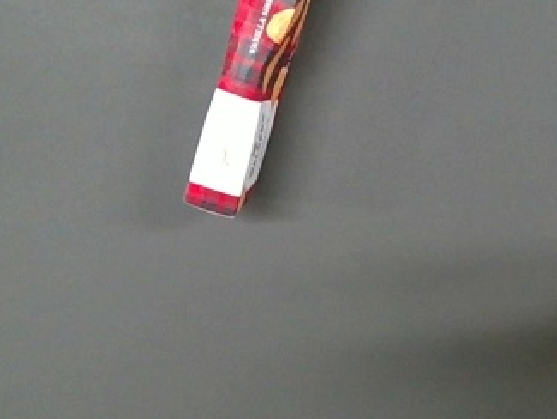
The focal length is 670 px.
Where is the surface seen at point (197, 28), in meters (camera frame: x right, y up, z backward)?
(-0.066, 0.151, -0.595)

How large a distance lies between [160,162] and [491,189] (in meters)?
0.301

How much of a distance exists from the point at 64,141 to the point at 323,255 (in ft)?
0.829

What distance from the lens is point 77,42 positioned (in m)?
0.606

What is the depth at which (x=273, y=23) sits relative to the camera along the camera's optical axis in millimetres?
495

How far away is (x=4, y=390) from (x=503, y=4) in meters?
0.595

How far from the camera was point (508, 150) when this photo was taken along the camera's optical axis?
0.591 meters

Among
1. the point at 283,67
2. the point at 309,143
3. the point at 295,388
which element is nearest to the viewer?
the point at 283,67

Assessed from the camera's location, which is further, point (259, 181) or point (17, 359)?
point (17, 359)

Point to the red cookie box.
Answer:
[256, 66]

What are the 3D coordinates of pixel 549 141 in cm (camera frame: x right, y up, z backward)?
(24.3, 6.1, -58.6)

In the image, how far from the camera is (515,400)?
2.081 ft

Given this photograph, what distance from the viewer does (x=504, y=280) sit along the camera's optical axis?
2.013 ft

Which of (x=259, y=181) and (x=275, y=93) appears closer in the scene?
(x=275, y=93)

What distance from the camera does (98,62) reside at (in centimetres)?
60.8

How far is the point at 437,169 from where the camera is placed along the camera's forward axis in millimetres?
600

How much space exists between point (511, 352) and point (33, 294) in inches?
18.41

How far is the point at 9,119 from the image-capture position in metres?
0.625
